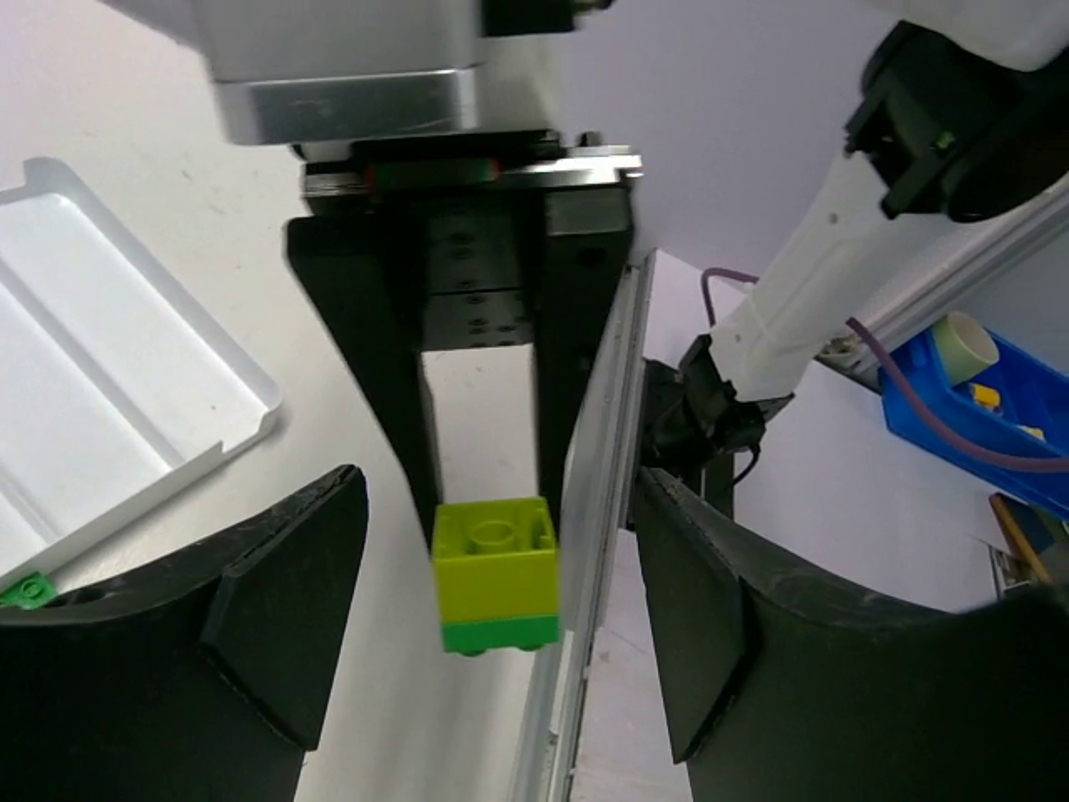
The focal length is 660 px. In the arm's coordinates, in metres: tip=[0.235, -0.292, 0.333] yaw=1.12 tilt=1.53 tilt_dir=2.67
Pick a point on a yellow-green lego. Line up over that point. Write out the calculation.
Yellow-green lego: at (495, 547)
Going straight down, the gripper lands at: (448, 542)
Error right in the picture ≈ 0.012 m
Error up in the picture ≈ -0.001 m
Picture right, in the arm's axes = (cos(yaw), sin(yaw)) = (cos(1.12), sin(1.12)) = (0.436, 0.900)
Picture up, in the arm's axes = (-sin(yaw), cos(yaw)) = (-0.900, 0.436)
Move = error right × picture right + error up × picture up = 0.012 × (0.436, 0.900) + (-0.001) × (-0.900, 0.436) = (0.006, 0.010) m
Target = tip + move = (0.235, -0.292) + (0.006, 0.010) = (0.241, -0.282) m
Length of the move = √(0.006² + 0.010²) = 0.012 m
Lined up before moving (within 0.02 m)? 0.012 < 0.02, so yes
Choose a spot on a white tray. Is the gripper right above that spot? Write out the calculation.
White tray: at (131, 396)
Going straight down, the gripper lands at: (448, 542)
Error right in the picture ≈ -0.150 m
Error up in the picture ≈ 0.194 m
Picture right, in the arm's axes = (cos(yaw), sin(yaw)) = (cos(1.12), sin(1.12)) = (0.436, 0.900)
Picture up, in the arm's axes = (-sin(yaw), cos(yaw)) = (-0.900, 0.436)
Move = error right × picture right + error up × picture up = -0.150 × (0.436, 0.900) + 0.194 × (-0.900, 0.436) = (-0.240, -0.050) m
Target = tip + move = (0.235, -0.292) + (-0.240, -0.050) = (-0.005, -0.342) m
Length of the move = √((-0.240)² + (-0.050)²) = 0.245 m
Lined up (within 0.02 m)? 0.245 ≥ 0.02, so no
